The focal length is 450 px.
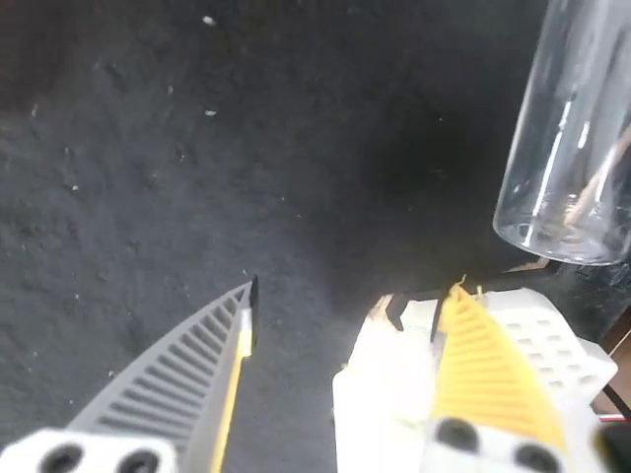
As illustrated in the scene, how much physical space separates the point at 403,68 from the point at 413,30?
0.49 inches

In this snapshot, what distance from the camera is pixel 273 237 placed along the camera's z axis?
18.4 cm

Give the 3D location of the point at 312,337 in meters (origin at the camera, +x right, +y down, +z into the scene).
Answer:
(0.004, 0.047, 0.200)

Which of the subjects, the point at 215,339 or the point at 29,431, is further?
the point at 29,431

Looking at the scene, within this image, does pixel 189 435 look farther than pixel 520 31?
No

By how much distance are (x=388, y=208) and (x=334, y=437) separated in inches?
4.70

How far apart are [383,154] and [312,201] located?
33 mm

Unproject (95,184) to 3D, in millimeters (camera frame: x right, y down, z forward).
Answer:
(-83, -19, 179)

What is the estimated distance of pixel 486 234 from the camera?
178 millimetres

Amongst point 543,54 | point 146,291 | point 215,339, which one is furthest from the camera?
point 146,291

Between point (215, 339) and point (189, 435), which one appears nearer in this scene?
point (189, 435)

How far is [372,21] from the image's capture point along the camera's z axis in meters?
0.15

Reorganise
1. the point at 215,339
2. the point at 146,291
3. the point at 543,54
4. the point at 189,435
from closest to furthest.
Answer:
the point at 189,435 → the point at 215,339 → the point at 543,54 → the point at 146,291

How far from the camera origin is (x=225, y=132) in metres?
0.17

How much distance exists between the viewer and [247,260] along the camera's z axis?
18.8 centimetres

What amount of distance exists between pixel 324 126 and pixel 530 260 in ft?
0.33

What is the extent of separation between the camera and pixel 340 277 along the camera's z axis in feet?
0.62

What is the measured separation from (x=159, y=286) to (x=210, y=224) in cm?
3.8

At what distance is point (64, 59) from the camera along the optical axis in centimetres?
16.2

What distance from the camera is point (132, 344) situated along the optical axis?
0.20 m

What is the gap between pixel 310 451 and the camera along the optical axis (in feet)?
0.73

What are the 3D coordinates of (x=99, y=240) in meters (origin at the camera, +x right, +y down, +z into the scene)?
(-0.086, 0.004, 0.188)

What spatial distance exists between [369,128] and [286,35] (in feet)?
0.14
